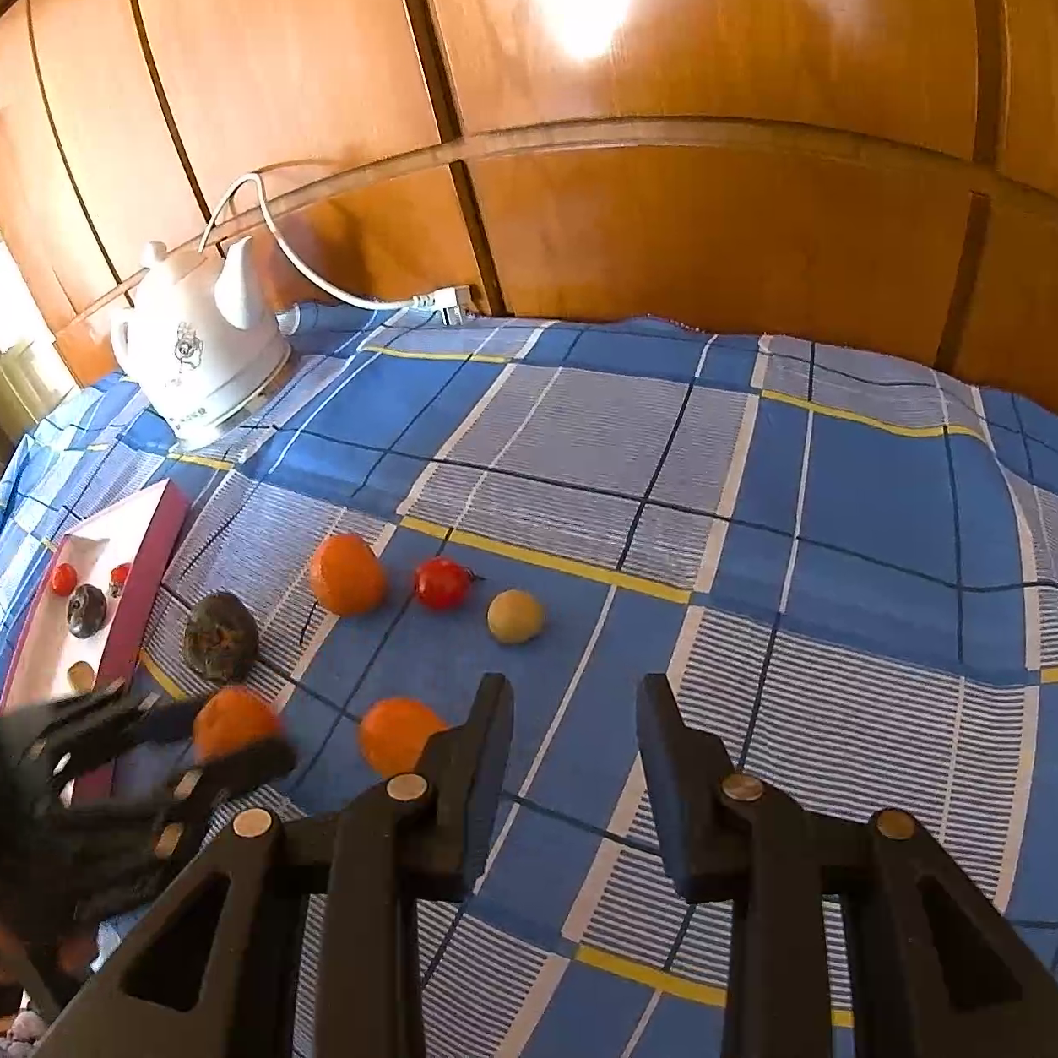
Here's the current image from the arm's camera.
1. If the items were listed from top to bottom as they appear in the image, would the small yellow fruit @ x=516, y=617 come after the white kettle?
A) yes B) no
A)
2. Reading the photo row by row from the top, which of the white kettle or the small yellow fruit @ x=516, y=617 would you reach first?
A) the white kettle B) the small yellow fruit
A)
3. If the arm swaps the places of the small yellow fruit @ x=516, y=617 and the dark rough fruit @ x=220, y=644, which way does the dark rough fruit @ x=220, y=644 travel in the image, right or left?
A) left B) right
B)
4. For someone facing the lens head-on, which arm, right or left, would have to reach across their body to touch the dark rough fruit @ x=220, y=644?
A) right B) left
B)
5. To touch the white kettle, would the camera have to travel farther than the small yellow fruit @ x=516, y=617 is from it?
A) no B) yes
B)
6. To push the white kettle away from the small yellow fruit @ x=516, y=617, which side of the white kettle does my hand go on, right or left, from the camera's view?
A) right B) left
A)
